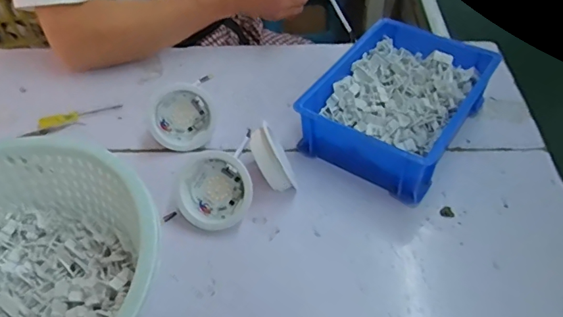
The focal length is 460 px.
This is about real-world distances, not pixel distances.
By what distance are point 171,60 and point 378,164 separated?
1.098 ft

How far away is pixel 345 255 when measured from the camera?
1.377 ft

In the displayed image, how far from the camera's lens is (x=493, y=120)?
1.730 feet

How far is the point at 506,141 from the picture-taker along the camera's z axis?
0.503 metres

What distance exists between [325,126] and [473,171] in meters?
0.159

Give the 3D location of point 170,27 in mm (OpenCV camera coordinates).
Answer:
(-141, -166, 586)

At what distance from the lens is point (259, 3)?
1.919 feet

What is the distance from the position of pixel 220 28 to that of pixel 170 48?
215mm

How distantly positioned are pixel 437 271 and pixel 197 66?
39.5 centimetres

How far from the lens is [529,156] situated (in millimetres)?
483

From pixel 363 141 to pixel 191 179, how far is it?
0.551ft

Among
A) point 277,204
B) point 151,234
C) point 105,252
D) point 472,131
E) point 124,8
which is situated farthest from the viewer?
point 124,8

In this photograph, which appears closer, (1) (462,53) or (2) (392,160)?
(2) (392,160)

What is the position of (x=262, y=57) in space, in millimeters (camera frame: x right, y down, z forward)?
(-26, -137, 628)

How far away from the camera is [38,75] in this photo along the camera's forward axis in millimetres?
616

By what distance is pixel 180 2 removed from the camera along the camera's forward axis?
1.870ft

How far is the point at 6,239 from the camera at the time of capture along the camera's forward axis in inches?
16.11

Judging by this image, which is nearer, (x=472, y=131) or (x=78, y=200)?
(x=78, y=200)

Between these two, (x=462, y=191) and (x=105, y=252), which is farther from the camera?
(x=462, y=191)

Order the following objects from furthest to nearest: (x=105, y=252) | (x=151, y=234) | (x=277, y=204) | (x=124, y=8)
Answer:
1. (x=124, y=8)
2. (x=277, y=204)
3. (x=105, y=252)
4. (x=151, y=234)

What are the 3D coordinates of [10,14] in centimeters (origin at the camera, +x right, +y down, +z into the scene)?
(-63.8, -33.9, 109.4)

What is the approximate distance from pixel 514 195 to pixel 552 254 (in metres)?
0.066

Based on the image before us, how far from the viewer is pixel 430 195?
17.92 inches
